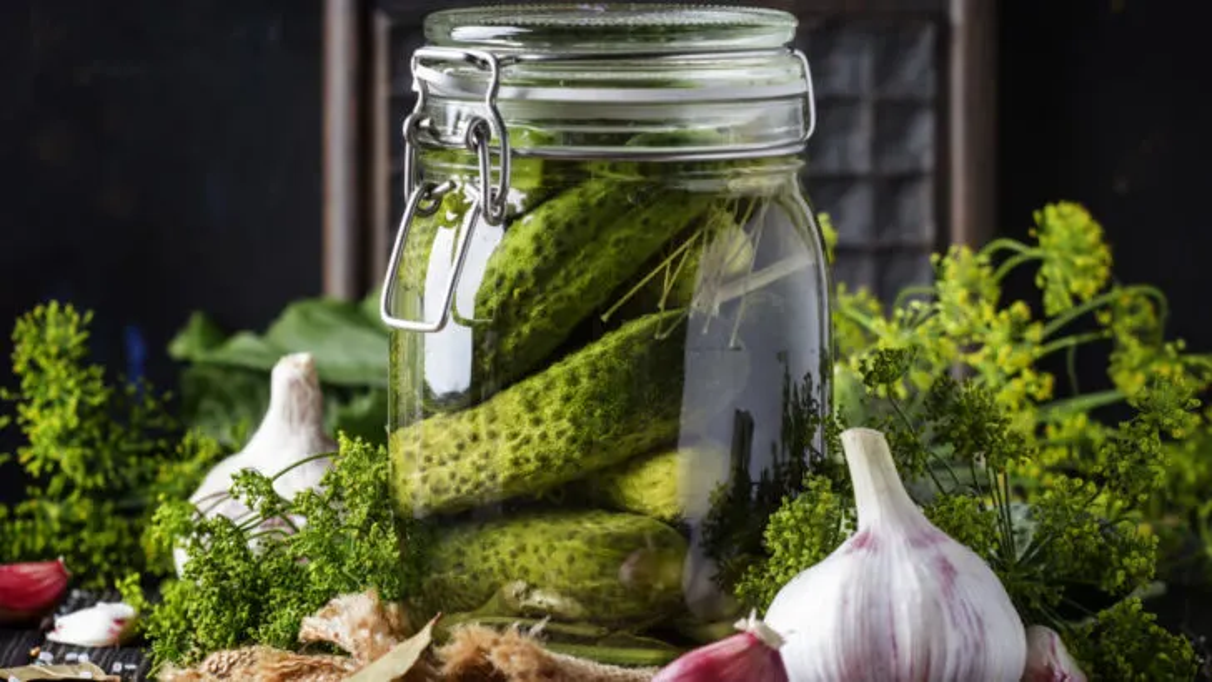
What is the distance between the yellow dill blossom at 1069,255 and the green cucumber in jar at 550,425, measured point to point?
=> 25.0cm
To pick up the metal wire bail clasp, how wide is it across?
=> 2.3cm
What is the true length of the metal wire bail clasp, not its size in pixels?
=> 6.4cm
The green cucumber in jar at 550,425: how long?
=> 8.3cm
